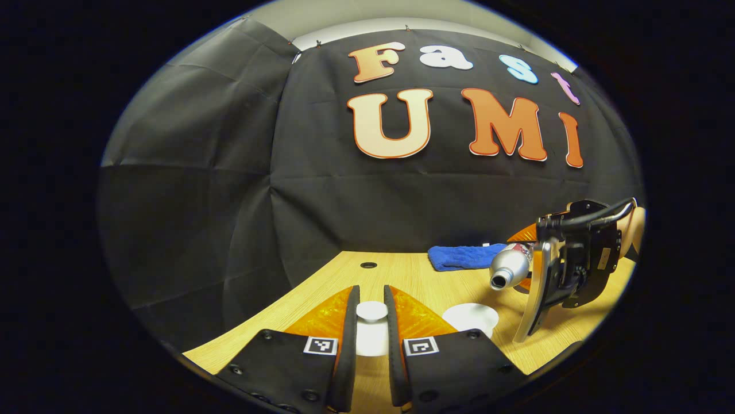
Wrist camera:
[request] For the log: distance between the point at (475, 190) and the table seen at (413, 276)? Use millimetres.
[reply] I'd say 405 millimetres.
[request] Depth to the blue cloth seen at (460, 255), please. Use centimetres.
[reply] Around 54.9 centimetres.
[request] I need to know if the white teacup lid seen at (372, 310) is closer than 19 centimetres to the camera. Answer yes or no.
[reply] Yes.
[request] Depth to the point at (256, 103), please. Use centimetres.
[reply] The camera is 49.2 centimetres from the point at (256, 103).
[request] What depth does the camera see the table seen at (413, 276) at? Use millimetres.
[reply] Roughly 494 millimetres from the viewpoint.
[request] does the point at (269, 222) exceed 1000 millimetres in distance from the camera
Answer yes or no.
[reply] No.
